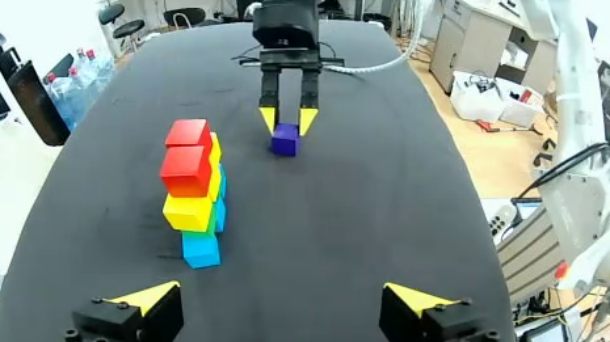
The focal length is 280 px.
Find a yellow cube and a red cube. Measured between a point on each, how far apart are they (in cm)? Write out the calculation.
Yellow cube: at (186, 214), depth ≈ 20.6 cm
Red cube: at (186, 168), depth ≈ 19.5 cm
Difference across the image ≈ 3.5 cm
Depth difference = 20.6 − 19.5 = 1.1 cm
Straight-line distance = √(difference across the image² + depth difference²) = √(3.5² + 1.1²) = 3.7 cm
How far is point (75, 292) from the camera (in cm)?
24.5
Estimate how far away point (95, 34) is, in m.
1.991
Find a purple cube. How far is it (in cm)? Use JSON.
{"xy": [286, 134], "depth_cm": 34.0}
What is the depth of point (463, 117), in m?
1.571
